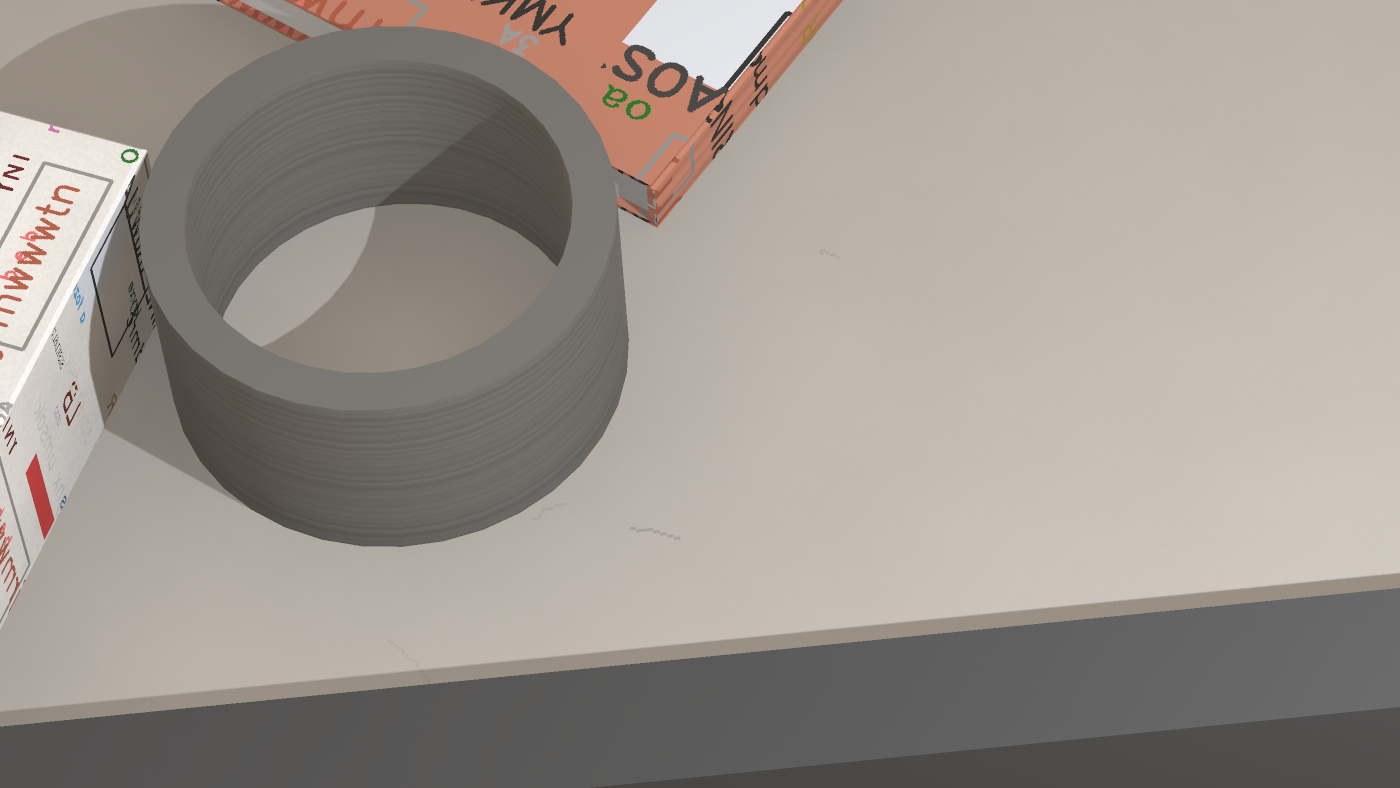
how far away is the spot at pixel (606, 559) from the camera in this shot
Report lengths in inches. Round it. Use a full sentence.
From where the picture was taken, the spot at pixel (606, 559) is about 37 inches away.
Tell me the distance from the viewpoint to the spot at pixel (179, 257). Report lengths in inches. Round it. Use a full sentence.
The camera is separated from the spot at pixel (179, 257) by 36 inches.
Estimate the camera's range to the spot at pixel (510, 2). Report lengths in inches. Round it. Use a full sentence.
Seen from the camera, the spot at pixel (510, 2) lies at a depth of 39 inches.
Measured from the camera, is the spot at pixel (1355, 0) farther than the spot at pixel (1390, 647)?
Yes.
